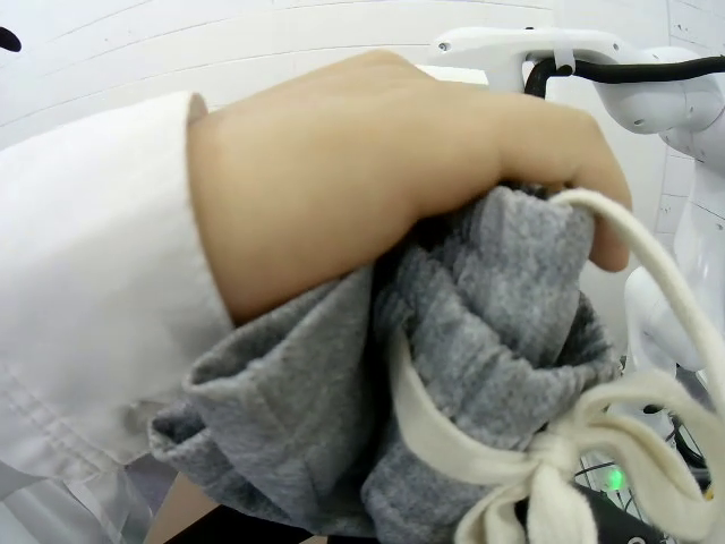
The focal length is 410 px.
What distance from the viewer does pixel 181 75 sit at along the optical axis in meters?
1.446

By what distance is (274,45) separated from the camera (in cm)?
138.7

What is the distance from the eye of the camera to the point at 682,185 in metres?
1.385

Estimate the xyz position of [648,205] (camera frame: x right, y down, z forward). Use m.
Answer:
(1.232, -0.308, 1.441)

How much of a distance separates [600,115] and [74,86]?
2345 millimetres

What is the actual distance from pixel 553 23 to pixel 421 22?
20.44 inches

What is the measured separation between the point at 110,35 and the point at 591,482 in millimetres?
2307

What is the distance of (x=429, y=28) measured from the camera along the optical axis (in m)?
1.321

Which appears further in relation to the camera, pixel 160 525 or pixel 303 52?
pixel 303 52

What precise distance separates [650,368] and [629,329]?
0.277 feet

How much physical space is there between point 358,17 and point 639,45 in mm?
1146

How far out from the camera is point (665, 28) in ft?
3.712

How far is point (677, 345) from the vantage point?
1.701ft

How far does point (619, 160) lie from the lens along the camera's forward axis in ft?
4.551

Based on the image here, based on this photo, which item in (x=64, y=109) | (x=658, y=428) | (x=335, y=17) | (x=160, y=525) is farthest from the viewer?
(x=64, y=109)

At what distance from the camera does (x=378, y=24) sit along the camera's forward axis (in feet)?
4.364

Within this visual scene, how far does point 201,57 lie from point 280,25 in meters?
0.354

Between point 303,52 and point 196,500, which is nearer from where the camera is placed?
point 196,500

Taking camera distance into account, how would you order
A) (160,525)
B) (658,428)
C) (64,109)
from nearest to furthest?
(160,525) < (658,428) < (64,109)

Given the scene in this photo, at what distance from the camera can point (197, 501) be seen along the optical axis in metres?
0.506

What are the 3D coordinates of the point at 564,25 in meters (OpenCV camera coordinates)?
(0.778, -0.966, 1.225)

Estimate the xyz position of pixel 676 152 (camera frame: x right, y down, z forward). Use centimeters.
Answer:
(135.7, -53.8, 133.2)
